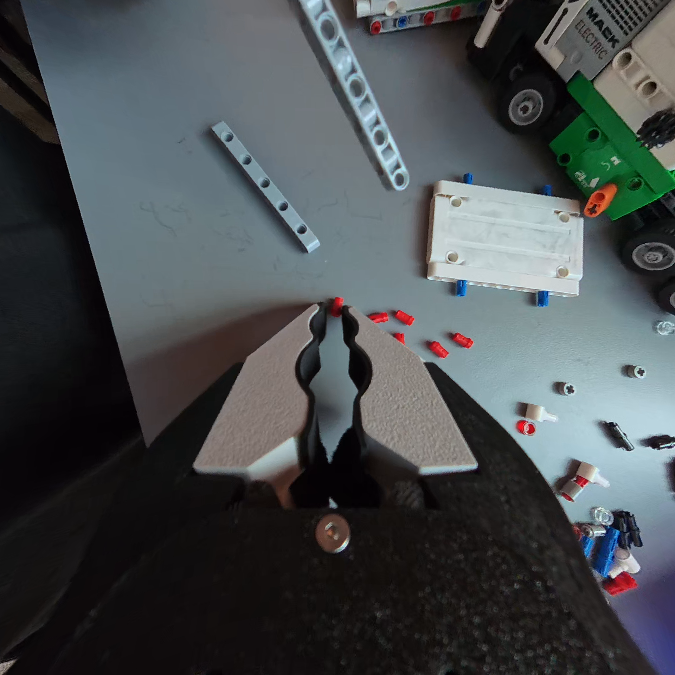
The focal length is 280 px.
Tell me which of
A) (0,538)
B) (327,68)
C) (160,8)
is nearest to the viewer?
(327,68)

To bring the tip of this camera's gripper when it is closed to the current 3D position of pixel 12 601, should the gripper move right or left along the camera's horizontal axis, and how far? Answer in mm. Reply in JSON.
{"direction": "left", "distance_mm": 139}

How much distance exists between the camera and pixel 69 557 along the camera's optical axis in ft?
0.442

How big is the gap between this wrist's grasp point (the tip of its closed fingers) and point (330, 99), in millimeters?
127

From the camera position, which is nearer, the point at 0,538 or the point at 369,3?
the point at 0,538

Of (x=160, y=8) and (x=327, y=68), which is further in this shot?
(x=160, y=8)

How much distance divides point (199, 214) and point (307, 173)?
0.065 m

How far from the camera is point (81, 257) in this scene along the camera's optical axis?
0.150 meters

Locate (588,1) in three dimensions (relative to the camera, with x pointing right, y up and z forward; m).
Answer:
(0.105, 0.140, 0.118)

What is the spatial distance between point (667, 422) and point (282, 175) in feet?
0.857

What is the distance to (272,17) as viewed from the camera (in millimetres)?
170

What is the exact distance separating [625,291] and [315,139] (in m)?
0.205

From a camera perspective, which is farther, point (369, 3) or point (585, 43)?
point (369, 3)

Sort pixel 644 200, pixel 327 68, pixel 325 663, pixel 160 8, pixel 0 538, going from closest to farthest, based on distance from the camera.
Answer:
pixel 325 663
pixel 327 68
pixel 0 538
pixel 644 200
pixel 160 8

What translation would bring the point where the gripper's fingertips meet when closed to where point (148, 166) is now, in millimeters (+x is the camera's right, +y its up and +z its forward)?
(-103, 78, 3)

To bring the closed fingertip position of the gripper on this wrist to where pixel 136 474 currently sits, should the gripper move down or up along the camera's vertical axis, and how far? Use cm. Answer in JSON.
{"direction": "down", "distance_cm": 4.6}

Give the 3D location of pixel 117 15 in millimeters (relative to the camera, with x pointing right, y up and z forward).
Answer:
(-126, 185, 162)

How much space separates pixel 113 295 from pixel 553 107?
0.829 feet

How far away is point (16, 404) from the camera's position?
121 millimetres

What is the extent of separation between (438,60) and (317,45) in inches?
5.35

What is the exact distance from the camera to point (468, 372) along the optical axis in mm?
157

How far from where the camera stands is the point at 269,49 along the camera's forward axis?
0.551 feet

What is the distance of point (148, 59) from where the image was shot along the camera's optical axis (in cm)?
16.1

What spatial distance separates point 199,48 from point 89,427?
0.714 feet

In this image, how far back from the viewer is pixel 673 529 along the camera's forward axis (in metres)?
0.156

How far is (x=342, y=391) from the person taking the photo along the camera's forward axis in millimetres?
151

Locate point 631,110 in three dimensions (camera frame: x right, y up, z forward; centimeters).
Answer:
(13.2, 10.2, 12.7)
